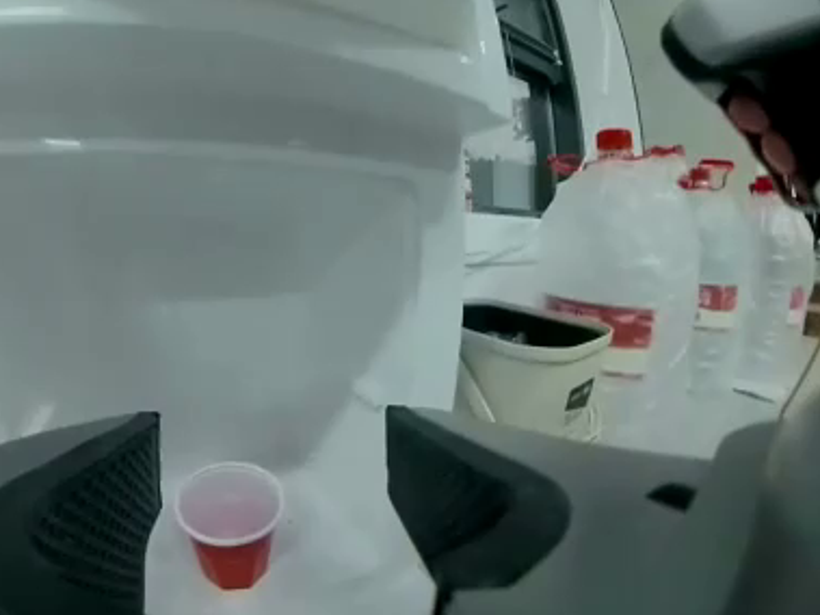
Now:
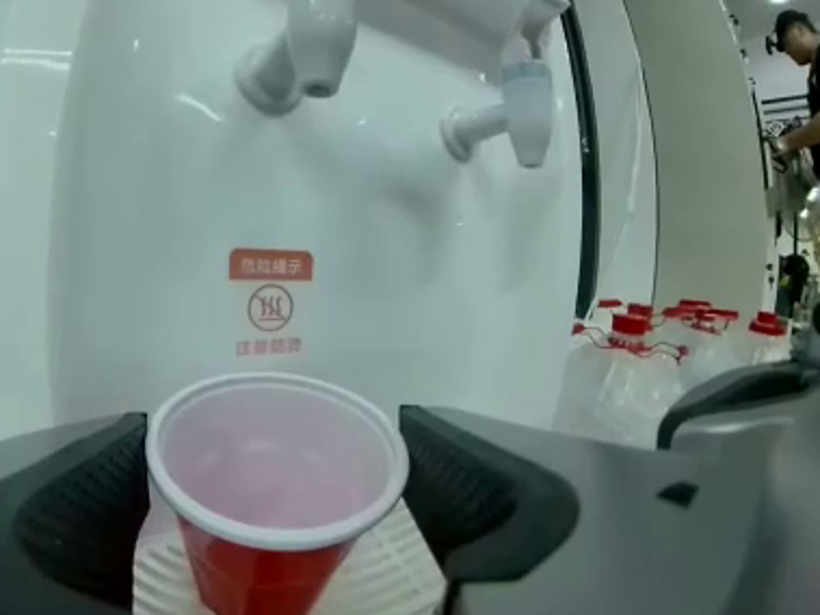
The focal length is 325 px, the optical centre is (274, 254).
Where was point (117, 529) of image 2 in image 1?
on the gripper
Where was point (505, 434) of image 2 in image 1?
on the gripper
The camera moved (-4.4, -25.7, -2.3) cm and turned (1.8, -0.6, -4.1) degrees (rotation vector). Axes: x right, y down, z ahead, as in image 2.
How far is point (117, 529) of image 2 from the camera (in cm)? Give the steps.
Same point in image 1: it moves with the camera, so can't triangulate
Depth ≈ 7.2 cm
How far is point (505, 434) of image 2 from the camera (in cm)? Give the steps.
Same point in image 1: it moves with the camera, so can't triangulate
Depth ≈ 6.7 cm
